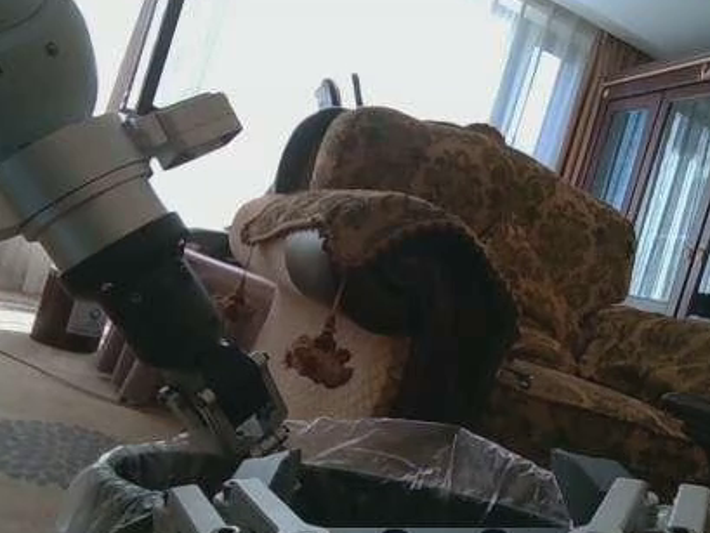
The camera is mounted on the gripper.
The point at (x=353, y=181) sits 5 ft from the camera.
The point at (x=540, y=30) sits 13 ft from the camera.
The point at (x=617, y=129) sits 12 ft from the camera.
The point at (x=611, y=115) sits 13 ft from the camera.
